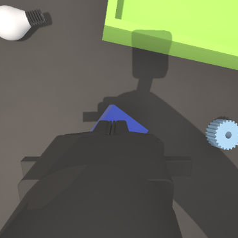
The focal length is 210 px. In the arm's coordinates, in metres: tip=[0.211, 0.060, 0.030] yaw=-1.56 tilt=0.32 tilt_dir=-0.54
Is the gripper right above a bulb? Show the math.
Bulb: at (14, 21)
Spot straight below the gripper: (108, 129)
Gap right in the image ≈ -0.083 m
Gap up in the image ≈ 0.097 m
Image right, in the arm's axes = (cos(yaw), sin(yaw)) = (cos(-1.56), sin(-1.56)) = (0.011, -1.000)
Image up, in the arm's axes = (-sin(yaw), cos(yaw)) = (1.000, 0.011)
Move = gap right · image right + gap up · image up = -0.083 · (0.011, -1.000) + 0.097 · (1.000, 0.011) = (0.096, 0.084) m
Target = tip + move = (0.211, 0.060) + (0.096, 0.084) = (0.307, 0.144) m
Distance to move = √(0.096² + 0.084²) = 0.128 m
Lined up (within 0.02 m)? 0.128 ≥ 0.02, so no
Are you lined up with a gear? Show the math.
Gear: at (219, 131)
Spot straight below the gripper: (108, 129)
Gap right in the image ≈ 0.130 m
Gap up in the image ≈ -0.007 m
Image right, in the arm's axes = (cos(yaw), sin(yaw)) = (cos(-1.56), sin(-1.56)) = (0.011, -1.000)
Image up, in the arm's axes = (-sin(yaw), cos(yaw)) = (1.000, 0.011)
Move = gap right · image right + gap up · image up = 0.130 · (0.011, -1.000) + (-0.007) · (1.000, 0.011) = (-0.006, -0.130) m
Target = tip + move = (0.211, 0.060) + (-0.006, -0.130) = (0.205, -0.070) m
Distance to move = √((-0.006)² + (-0.130)²) = 0.130 m
Lined up (within 0.02 m)? 0.130 ≥ 0.02, so no
